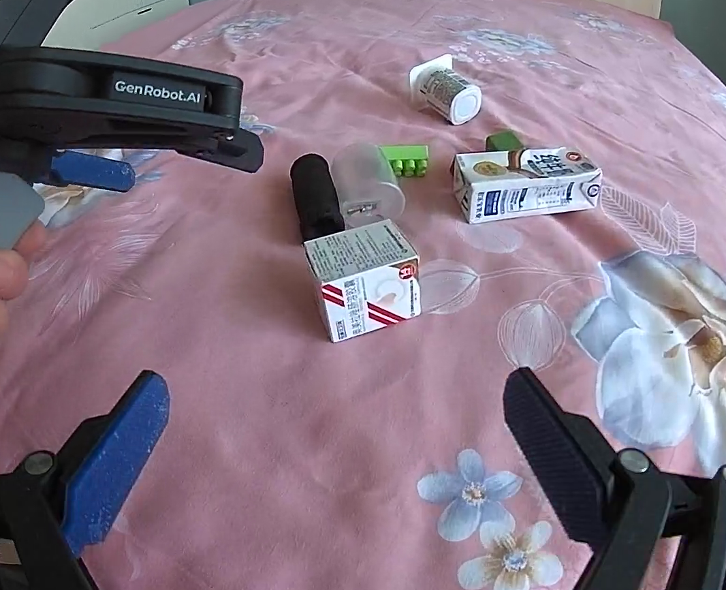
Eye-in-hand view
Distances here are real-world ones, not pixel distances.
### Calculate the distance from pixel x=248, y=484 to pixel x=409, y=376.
I get 3.9 inches.

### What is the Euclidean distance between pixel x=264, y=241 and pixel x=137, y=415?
8.5 inches or so.

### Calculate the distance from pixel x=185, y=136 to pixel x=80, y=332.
~7.2 inches

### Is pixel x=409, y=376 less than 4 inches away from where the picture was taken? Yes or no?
no

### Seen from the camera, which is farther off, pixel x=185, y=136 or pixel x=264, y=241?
Pixel x=264, y=241 lies farther out.

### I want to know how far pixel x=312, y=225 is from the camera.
Roughly 11.4 inches.

